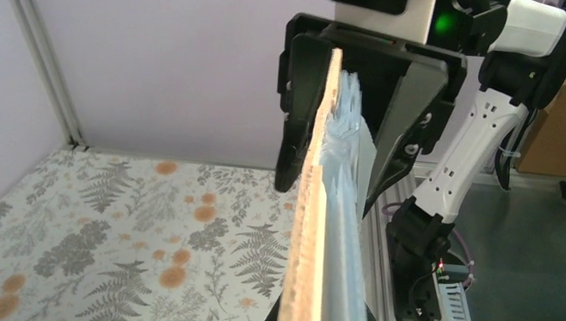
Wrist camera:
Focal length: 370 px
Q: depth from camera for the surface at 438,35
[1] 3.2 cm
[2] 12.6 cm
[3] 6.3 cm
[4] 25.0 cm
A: [4] 25.0 cm
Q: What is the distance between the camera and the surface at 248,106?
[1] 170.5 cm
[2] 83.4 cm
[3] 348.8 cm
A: [2] 83.4 cm
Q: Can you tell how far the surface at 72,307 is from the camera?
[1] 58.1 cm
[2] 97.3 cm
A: [1] 58.1 cm
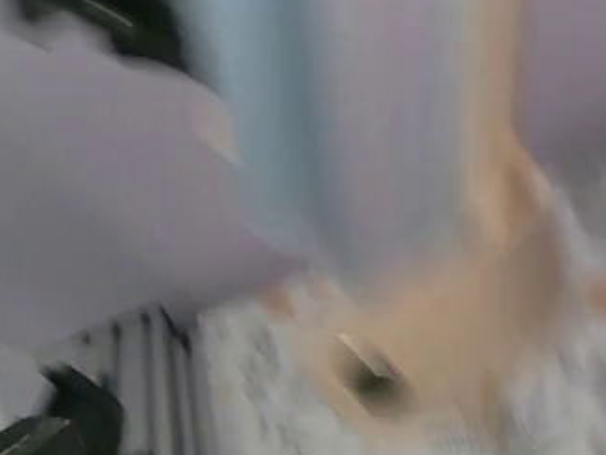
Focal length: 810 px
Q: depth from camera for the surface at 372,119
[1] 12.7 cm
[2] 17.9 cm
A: [2] 17.9 cm
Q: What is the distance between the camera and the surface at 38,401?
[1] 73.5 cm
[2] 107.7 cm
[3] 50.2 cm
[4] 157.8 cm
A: [3] 50.2 cm
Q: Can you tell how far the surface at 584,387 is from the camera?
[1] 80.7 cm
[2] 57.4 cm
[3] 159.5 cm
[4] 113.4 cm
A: [2] 57.4 cm
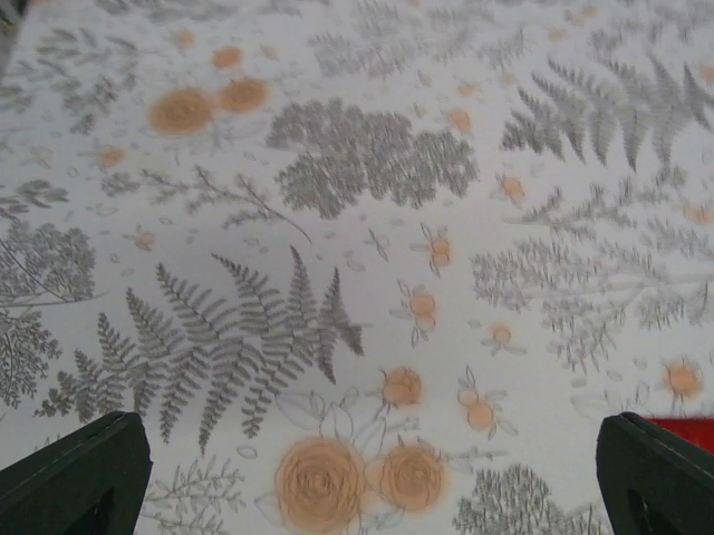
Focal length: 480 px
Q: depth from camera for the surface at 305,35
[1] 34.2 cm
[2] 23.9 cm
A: [1] 34.2 cm
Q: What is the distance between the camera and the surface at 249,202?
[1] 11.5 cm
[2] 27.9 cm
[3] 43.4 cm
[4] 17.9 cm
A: [2] 27.9 cm
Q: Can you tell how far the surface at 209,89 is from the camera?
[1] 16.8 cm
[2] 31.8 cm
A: [2] 31.8 cm
